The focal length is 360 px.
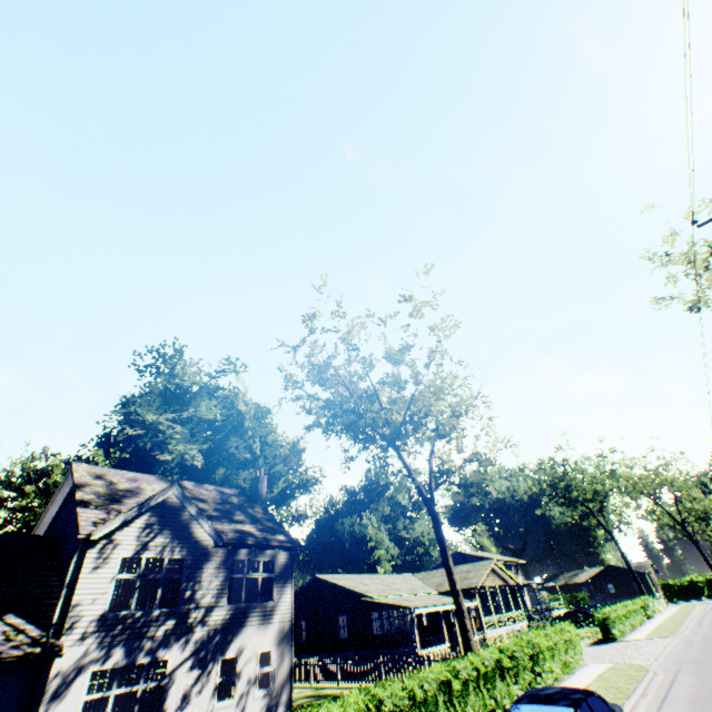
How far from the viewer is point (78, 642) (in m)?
12.4

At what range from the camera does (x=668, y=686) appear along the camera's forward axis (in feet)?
45.0

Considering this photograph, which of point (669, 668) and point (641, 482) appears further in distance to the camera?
point (641, 482)

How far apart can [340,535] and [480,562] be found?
3414 centimetres

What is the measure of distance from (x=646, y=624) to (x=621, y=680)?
83.8 feet

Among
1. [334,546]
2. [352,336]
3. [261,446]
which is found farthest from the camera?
[334,546]

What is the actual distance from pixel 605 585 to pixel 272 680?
283 feet

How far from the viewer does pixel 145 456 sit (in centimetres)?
4094

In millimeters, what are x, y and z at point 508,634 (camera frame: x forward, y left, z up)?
(34094, -14650, -26689)

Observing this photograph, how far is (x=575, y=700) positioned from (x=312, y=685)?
888 inches

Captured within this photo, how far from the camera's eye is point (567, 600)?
6794 centimetres

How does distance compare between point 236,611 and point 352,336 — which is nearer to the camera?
point 236,611

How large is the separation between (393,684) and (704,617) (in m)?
42.2

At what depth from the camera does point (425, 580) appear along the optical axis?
1527 inches

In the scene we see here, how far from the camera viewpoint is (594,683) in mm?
14922

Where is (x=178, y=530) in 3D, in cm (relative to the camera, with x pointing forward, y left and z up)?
(1645, 820, -805)

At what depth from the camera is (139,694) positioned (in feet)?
42.7

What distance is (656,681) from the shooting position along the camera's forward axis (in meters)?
14.6

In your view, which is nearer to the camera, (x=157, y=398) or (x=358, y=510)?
(x=157, y=398)

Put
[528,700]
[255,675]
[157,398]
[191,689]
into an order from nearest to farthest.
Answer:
[528,700] → [191,689] → [255,675] → [157,398]

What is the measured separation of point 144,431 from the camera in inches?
1529

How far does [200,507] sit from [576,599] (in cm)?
7815

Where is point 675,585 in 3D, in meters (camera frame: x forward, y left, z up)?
(59.31, -53.29, -38.28)
